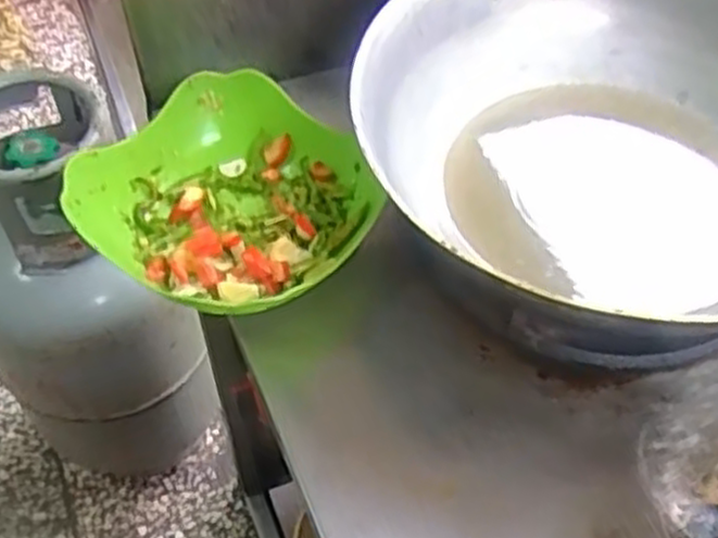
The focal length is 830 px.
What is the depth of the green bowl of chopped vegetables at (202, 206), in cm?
64.5
